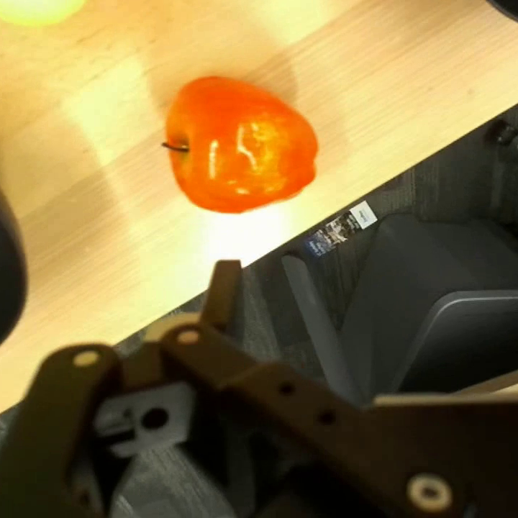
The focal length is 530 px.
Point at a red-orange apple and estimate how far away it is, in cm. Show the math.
Position in the image: (241, 143)
Edges: (165, 140), (317, 151)
Span in the image = √((317 − 165)² + (151 − 140)²) = 152 px
Actual span ≈ 8.2 cm
Distance = focal length × actual span / span in the image = 530 × 8.2 / 152 = 28.6 cm
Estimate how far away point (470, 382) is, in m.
1.281
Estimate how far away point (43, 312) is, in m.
0.385
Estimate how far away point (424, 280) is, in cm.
121.3
